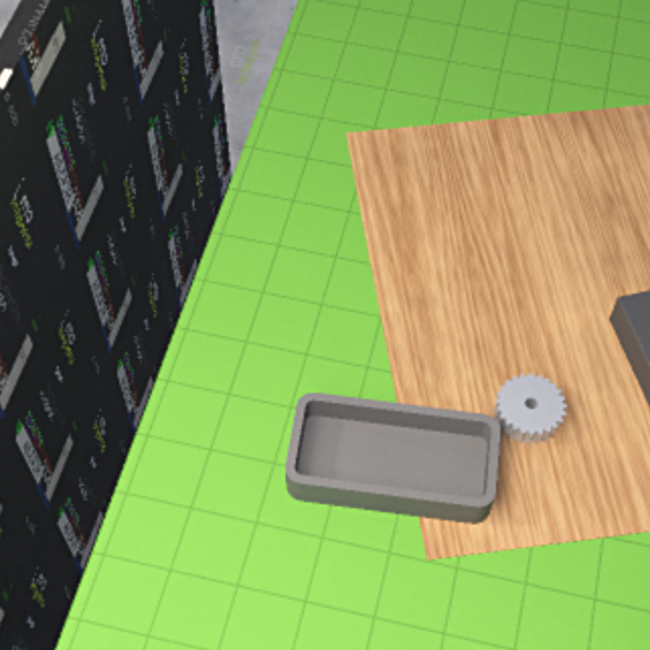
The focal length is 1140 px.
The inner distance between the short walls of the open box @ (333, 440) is 12 cm.
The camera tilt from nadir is 34 degrees.
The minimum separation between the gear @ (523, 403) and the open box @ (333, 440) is 1 cm.
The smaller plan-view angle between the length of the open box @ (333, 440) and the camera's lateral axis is 8 degrees.
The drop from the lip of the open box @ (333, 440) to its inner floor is 2 cm.
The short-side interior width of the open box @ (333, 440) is 5 cm.
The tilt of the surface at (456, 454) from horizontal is 0 degrees.
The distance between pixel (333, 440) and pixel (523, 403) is 13 cm.
